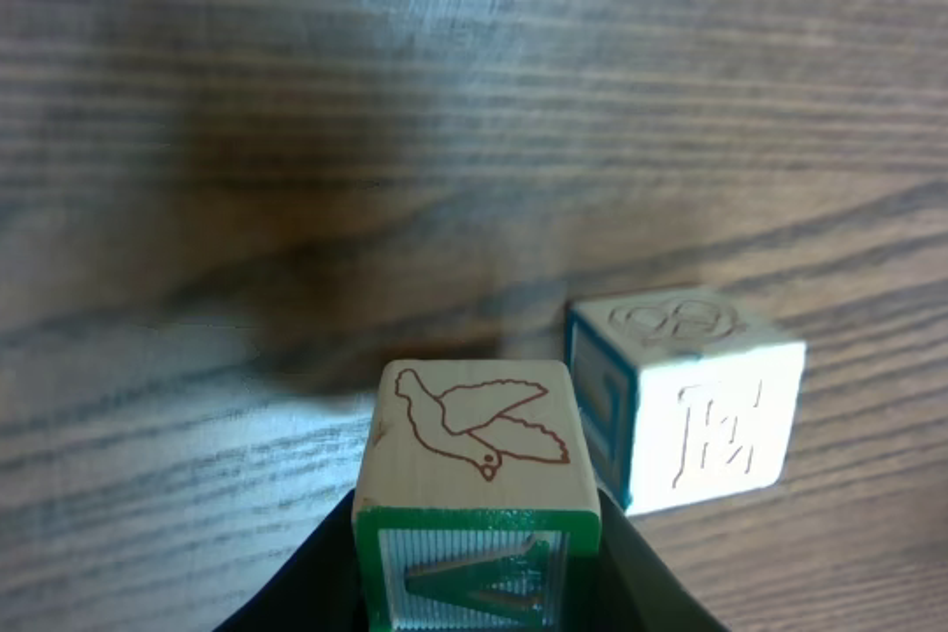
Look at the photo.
If sunlight bounced off a mirror at the violin block at <474, 506> and landed on the goose block at <685, 367>, which way in the frame would the reflected light travel, left or right?
[A] right
[B] left
Answer:
A
Is a small rightward camera yaw a good way to centre the goose block at <685, 367>?
[A] no
[B] yes
Answer:
B
